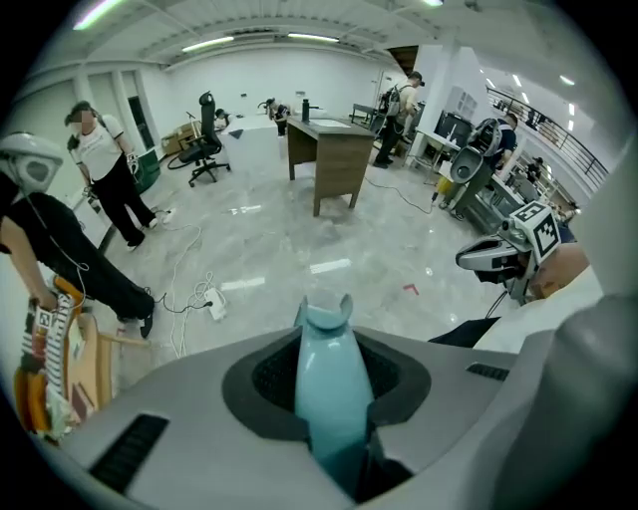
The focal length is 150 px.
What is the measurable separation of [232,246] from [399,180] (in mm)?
2322

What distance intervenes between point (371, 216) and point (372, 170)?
1123 millimetres

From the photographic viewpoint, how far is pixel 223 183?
1598 mm

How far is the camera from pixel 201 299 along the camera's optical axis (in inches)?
33.34

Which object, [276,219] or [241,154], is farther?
[241,154]

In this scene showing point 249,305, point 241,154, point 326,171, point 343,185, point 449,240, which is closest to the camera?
point 249,305

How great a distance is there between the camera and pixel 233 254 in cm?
106.3

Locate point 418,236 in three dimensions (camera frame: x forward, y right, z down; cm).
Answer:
(133.1, 97.3, -18.1)

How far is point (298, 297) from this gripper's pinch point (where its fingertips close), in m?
0.862

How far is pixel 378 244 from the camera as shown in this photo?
1225 mm

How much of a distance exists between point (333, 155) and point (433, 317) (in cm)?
135.3

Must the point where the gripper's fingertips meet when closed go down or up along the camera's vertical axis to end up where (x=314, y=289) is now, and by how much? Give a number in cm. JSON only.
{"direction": "down", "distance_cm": 17.4}

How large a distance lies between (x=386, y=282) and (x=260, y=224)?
1.121m

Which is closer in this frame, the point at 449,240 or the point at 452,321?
the point at 452,321

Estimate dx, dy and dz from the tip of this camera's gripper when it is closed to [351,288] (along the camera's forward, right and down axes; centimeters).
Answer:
(88.2, 20.6, 17.4)

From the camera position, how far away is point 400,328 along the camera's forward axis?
85.3 cm

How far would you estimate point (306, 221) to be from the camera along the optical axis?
1.304m

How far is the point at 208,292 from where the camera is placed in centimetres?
86.3

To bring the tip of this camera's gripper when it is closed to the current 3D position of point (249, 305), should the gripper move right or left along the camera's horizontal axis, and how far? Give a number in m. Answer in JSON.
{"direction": "left", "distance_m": 0.448}

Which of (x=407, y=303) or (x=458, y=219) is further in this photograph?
(x=458, y=219)

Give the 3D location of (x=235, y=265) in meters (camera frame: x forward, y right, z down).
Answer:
(1.013, -0.611, 0.078)

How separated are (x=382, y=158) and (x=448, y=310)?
2403 mm

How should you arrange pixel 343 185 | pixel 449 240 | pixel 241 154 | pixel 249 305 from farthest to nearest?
pixel 241 154, pixel 449 240, pixel 343 185, pixel 249 305

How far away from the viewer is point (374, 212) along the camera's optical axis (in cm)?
145.9

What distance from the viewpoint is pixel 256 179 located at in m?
1.656

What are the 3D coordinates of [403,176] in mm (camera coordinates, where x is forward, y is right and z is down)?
(2081, 1339, -1257)

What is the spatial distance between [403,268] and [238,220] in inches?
58.01
